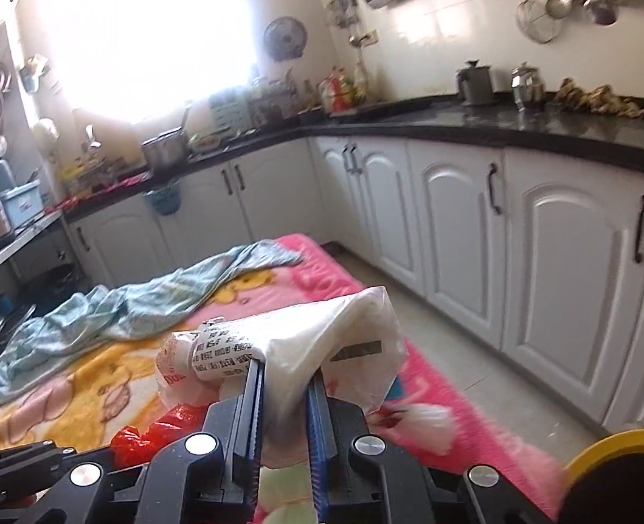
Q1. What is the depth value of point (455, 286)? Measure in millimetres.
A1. Its depth is about 1160 millimetres.

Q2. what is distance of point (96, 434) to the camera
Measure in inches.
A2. Somewhere near 15.4 inches.

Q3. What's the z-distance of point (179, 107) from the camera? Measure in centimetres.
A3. Looks like 199.3 centimetres.

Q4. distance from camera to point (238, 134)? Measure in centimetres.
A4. Depth: 213.3 centimetres.

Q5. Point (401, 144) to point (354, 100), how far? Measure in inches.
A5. approx 40.7 inches

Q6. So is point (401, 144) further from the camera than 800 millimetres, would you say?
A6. yes

